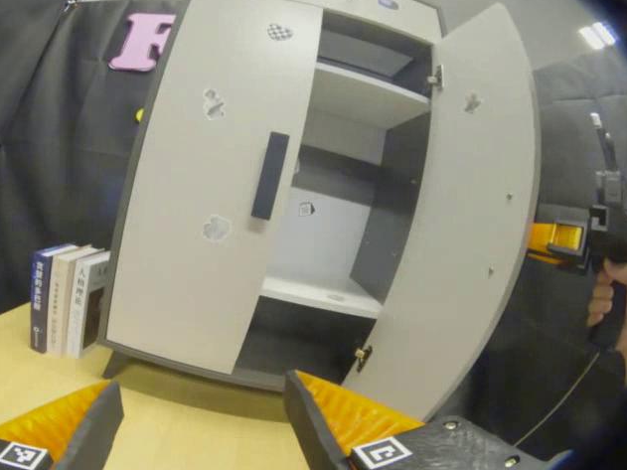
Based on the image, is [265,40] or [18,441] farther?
[265,40]

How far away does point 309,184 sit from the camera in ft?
2.675

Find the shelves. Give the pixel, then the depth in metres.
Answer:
(362, 94), 0.597 metres

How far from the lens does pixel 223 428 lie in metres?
0.533

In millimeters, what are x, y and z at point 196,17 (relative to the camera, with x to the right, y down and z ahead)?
(-172, -463, 431)

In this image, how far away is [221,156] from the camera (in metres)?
0.480

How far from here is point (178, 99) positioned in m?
0.450

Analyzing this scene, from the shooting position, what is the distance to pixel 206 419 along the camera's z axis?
21.36 inches

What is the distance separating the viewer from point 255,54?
0.464 m

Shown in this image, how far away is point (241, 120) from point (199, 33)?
0.217 m

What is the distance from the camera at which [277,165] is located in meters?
0.465

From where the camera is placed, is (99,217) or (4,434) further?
(99,217)

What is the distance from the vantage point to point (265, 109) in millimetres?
482

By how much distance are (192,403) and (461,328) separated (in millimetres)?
570

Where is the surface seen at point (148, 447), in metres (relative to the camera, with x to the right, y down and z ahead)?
(-0.246, 0.446, 0.394)

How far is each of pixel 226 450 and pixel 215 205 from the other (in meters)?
0.532

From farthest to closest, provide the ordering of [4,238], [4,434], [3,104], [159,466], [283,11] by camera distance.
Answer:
[4,238] > [3,104] > [283,11] > [159,466] > [4,434]

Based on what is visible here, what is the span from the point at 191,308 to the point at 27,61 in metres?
1.137
